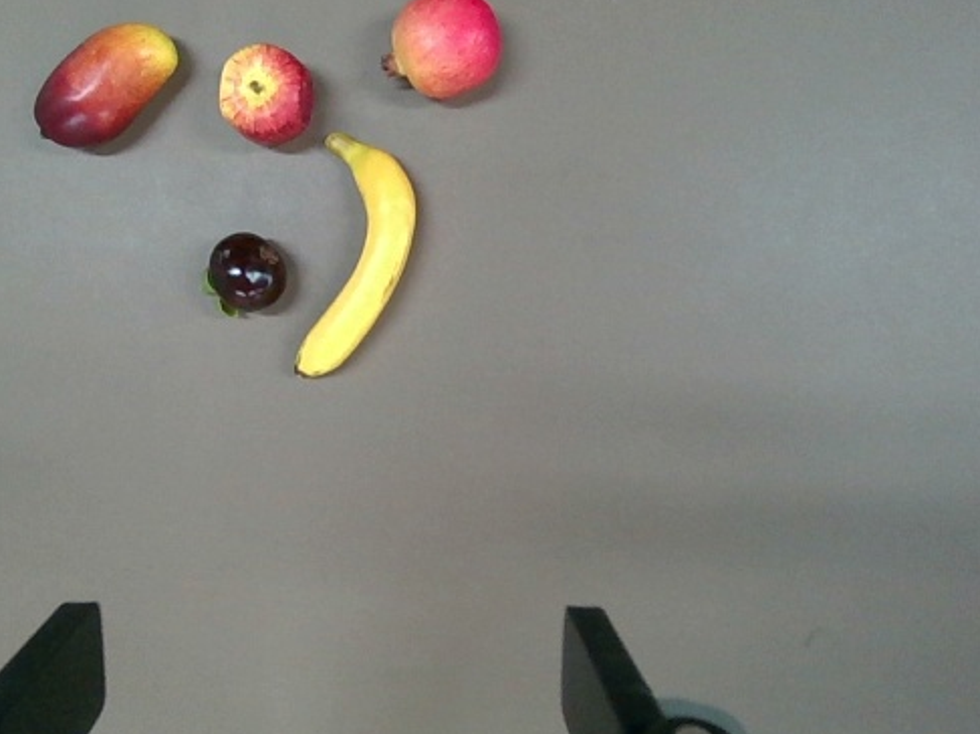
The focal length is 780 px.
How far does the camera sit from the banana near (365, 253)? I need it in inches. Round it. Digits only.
23
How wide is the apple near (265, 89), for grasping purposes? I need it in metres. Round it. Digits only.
0.07
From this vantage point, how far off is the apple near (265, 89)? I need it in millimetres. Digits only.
559
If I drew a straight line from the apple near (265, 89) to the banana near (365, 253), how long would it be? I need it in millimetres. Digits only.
138
